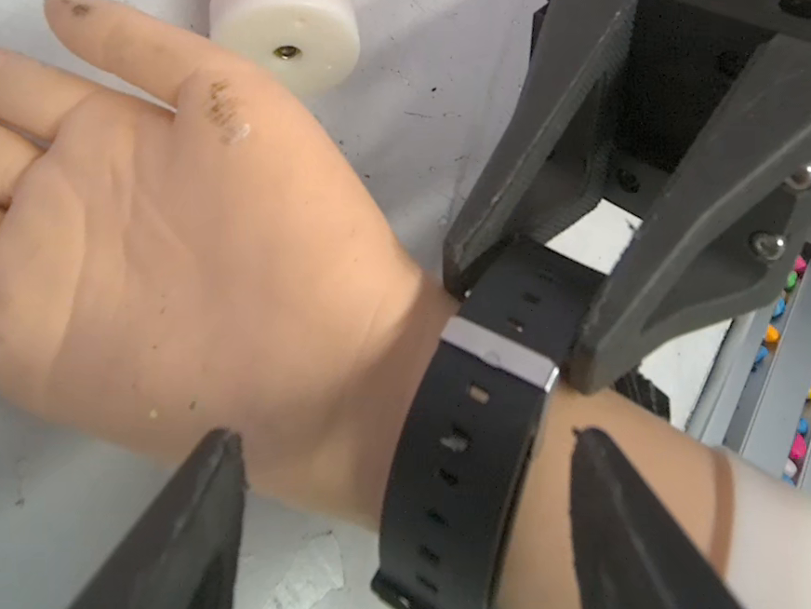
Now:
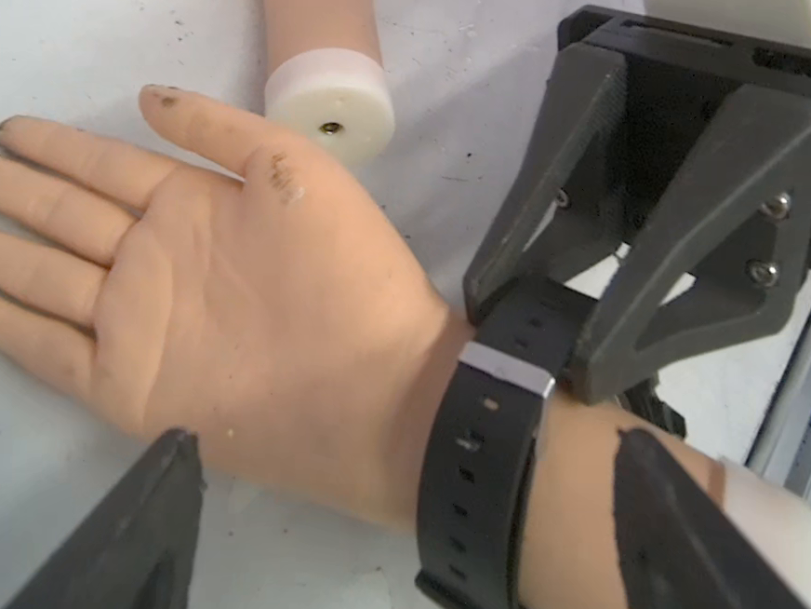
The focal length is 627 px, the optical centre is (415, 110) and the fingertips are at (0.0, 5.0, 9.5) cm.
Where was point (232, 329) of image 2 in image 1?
[158, 289]
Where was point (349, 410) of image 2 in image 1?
[300, 390]
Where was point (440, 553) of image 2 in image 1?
[406, 560]
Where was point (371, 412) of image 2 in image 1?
[327, 392]
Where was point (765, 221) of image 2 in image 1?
[787, 192]
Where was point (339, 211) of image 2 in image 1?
[292, 155]
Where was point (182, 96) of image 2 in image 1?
[99, 5]
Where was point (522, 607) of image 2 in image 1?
out of view
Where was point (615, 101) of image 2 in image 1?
[621, 43]
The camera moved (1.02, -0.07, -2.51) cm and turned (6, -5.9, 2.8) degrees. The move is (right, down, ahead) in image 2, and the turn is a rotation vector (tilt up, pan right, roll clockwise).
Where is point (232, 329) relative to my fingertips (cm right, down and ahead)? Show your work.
In image 1: (158, 289)
Lens distortion: small, but non-square pixels can throw off triangulation
Depth by eye ≈ 16.5 cm
Right of the camera ≈ -4.8 cm
Down from the camera ≈ 5.4 cm
Offset = (right, down, depth) − fingertips = (-4.8, 5.4, 16.5) − (0.0, 5.0, 9.5) = (-4.8, 0.4, 7.0) cm
Between the fingers? no
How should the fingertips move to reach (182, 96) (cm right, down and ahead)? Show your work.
In image 1: (99, 5)
Lens distortion: small, but non-square pixels can throw off triangulation
Depth by eye ≈ 19.1 cm
Right of the camera = (x − centre x) × depth / focal length = (182 − 415) × 19.1 / 627 = -7.1 cm
Down from the camera = (y − centre y) × depth / focal length = (96 − 110) × 19.1 / 627 = -0.4 cm
Offset = (right, down, depth) − fingertips = (-7.1, -0.4, 19.1) − (0.0, 5.0, 9.5) = (-7.1, -5.4, 9.6) cm
Between the fingers? no
